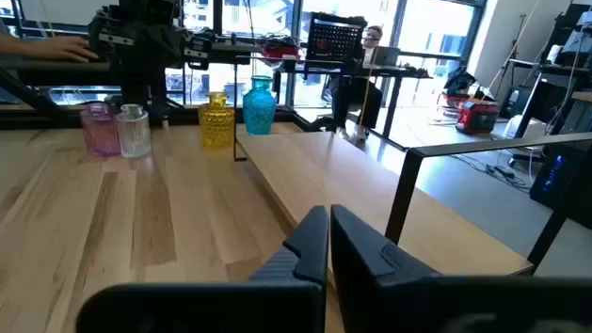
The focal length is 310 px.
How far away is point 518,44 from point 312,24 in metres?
3.594

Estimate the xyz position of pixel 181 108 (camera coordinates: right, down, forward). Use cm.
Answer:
(-27.4, -13.8, 73.0)

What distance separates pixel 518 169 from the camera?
3.008m

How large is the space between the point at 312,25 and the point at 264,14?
4.634ft

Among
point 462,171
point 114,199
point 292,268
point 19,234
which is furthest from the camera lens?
point 462,171

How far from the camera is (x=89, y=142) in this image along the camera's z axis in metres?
0.515

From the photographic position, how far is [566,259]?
1750mm

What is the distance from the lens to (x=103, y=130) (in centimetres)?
50.7

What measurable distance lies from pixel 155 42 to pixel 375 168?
39.0 centimetres

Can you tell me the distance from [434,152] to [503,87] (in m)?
5.449

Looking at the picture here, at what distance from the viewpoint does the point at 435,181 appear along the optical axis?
8.578 ft

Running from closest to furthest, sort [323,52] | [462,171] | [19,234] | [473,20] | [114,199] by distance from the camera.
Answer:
[19,234], [114,199], [323,52], [462,171], [473,20]

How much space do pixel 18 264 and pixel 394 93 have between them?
11.148ft

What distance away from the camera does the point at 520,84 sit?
4.475m

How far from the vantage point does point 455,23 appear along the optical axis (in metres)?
4.161

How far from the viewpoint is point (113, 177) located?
1.514ft

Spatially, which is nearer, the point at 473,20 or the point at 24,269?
the point at 24,269

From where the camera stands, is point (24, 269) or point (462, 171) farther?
point (462, 171)

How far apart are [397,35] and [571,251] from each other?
126.27 inches

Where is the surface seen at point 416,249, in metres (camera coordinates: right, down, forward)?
(0.119, 0.082, 0.299)

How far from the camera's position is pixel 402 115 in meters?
4.433

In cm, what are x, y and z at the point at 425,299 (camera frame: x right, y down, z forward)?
(1.7, 1.7, 3.9)
